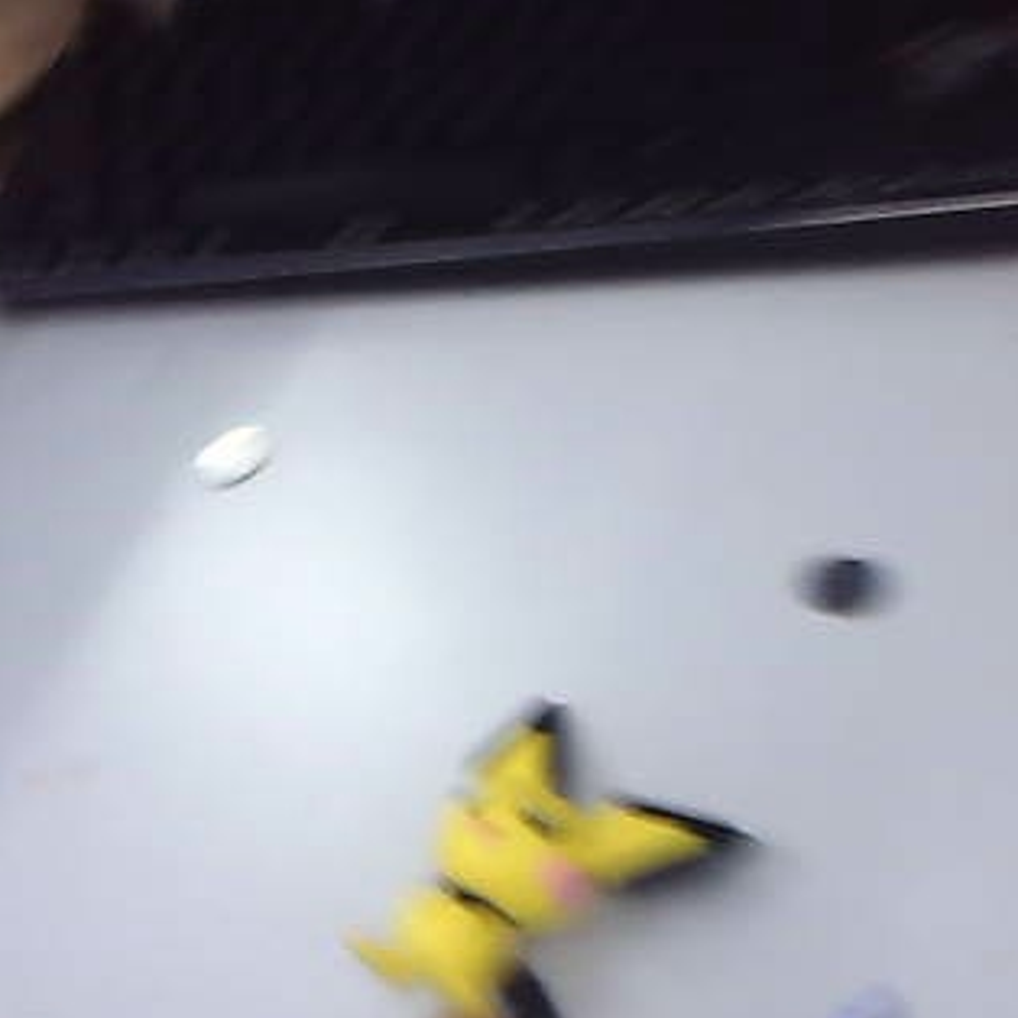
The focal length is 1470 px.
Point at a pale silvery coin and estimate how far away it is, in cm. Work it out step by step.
Position in the image: (235, 458)
Opposite edges: (195, 476), (270, 439)
Apparent size = √((270 − 195)² + (476 − 439)²) = 84 px
Actual size ≈ 2.4 cm
Distance = focal length × actual size / apparent size = 1470 × 2.4 / 84 = 42.0 cm
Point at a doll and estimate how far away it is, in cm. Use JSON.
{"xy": [520, 893], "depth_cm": 29.4}
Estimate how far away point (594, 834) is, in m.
0.304
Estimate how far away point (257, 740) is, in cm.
35.6
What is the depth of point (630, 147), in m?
0.422
